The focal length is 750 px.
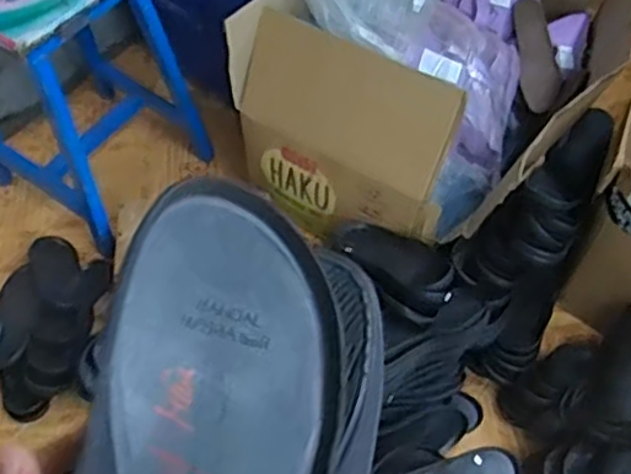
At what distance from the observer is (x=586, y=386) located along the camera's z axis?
3.750ft

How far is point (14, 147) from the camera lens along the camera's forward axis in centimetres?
160.9

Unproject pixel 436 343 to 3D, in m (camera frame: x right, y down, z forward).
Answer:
(0.188, 0.165, 1.153)

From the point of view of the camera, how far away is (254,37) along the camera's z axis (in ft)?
4.324

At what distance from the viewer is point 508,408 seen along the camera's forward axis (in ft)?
4.243

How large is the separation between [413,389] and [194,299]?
2.860 ft

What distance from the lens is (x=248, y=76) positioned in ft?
4.489

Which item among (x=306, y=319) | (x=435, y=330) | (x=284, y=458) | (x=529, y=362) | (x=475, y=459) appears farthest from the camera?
(x=529, y=362)

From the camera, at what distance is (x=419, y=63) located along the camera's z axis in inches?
51.33

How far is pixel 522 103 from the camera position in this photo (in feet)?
4.614

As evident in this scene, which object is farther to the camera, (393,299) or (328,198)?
(328,198)

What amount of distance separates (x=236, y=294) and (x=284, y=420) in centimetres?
6.0

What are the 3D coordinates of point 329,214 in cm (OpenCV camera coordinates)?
(2.7, -4.2, 140.6)

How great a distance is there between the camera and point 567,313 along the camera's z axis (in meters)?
1.368

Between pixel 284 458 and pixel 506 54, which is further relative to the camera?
pixel 506 54

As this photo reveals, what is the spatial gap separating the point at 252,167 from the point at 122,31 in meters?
0.493

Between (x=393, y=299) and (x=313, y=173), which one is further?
(x=313, y=173)

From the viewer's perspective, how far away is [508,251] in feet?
3.960

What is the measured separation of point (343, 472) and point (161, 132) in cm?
147.1

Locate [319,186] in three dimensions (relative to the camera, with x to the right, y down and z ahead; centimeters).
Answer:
(0.9, -9.3, 138.3)

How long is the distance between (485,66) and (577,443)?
65.0 cm

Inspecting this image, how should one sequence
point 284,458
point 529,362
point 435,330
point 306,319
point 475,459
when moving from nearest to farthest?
point 284,458, point 306,319, point 475,459, point 435,330, point 529,362

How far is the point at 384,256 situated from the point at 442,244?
109 mm
